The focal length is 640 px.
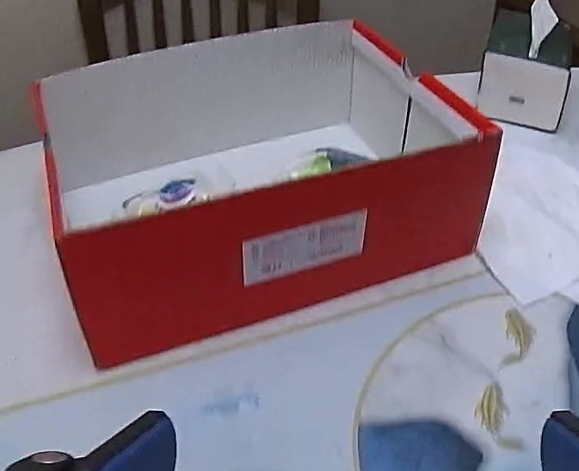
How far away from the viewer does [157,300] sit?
371 millimetres

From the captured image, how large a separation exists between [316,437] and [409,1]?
3.963 feet

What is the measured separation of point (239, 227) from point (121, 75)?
21.2 centimetres

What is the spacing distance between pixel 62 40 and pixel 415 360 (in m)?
1.022

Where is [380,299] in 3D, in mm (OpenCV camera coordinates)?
(62, 43, 435)

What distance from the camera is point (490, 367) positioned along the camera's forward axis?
387mm

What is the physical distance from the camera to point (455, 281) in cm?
44.8

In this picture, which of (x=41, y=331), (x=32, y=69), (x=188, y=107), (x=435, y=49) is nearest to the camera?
(x=41, y=331)

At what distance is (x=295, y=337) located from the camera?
1.346ft

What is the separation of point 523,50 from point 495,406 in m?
0.380

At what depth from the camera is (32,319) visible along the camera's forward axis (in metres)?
0.424

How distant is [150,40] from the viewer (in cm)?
120.7

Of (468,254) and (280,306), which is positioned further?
(468,254)

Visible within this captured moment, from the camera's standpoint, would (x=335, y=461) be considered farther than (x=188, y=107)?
No

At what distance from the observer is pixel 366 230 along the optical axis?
0.402 metres

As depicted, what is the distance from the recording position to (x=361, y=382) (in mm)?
382

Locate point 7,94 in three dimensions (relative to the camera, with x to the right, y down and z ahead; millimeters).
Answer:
(-562, -280, 1172)
